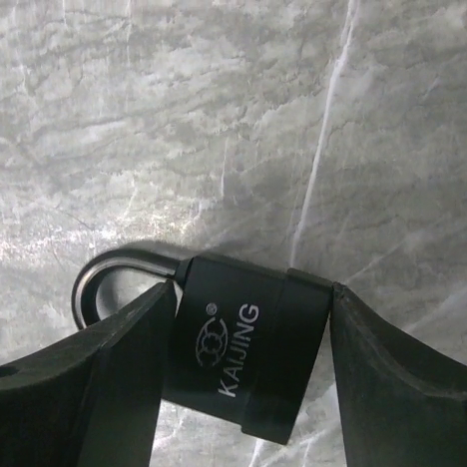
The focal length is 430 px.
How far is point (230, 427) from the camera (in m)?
0.17
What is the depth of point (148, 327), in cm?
11.0
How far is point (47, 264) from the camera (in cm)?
16.5
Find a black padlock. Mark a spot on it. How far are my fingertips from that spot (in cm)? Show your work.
Where the fingertips would meet: at (250, 292), depth ≈ 14.9 cm
Black padlock: at (254, 309), depth ≈ 13.9 cm
Ahead = object depth - fingertip depth = 13.9 - 14.9 = -1.0 cm
Right of the fingertips ≈ 0.2 cm
Down from the fingertips ≈ 0.4 cm
Total distance = √(ahead² + right² + down²) = √((-1.0)² + 0.2² + 0.4²) = 1.1 cm
